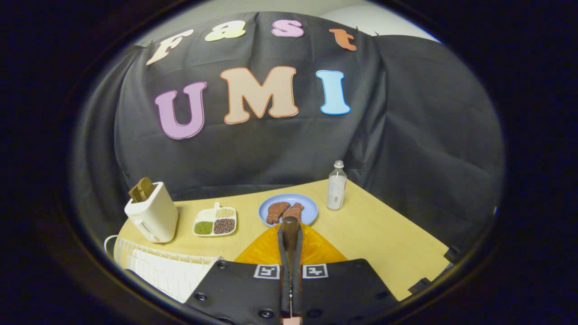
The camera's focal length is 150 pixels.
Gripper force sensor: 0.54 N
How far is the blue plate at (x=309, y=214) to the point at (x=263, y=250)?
43.1 cm.
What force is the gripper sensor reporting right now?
0.54 N
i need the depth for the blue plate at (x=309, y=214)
49.4 cm.
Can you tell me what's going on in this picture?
A fisheye view shows a gripper facing a table with a plate of brown food, a divided dish, a bottle and a white appliance, with colorful letters on a dark curtain behind.
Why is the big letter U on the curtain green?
The big letter U is actually purple, not green.
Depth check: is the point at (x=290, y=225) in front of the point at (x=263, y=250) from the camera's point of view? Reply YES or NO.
NO.
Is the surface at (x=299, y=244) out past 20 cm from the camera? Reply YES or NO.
NO.
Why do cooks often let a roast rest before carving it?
Resting helps the meat hold on to its juices when it is cut.
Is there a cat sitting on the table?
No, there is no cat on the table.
